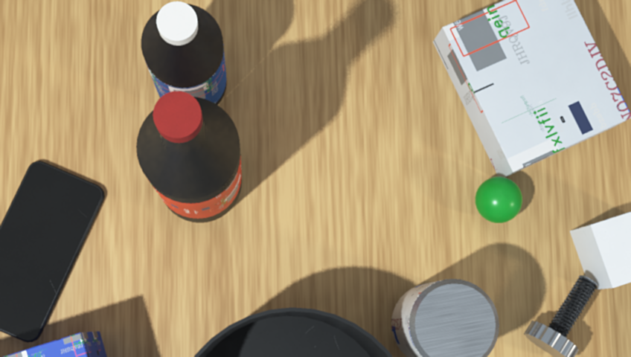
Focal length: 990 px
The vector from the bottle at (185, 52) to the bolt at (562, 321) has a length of 410 millimeters.
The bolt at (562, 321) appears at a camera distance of 885 millimeters.
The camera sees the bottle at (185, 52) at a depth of 764 millimeters.
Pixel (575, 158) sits 941 millimeters from the camera.
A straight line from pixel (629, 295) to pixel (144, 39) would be 502 millimeters long.
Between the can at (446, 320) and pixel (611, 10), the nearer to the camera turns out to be the can at (446, 320).
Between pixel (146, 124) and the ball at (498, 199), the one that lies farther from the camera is the ball at (498, 199).
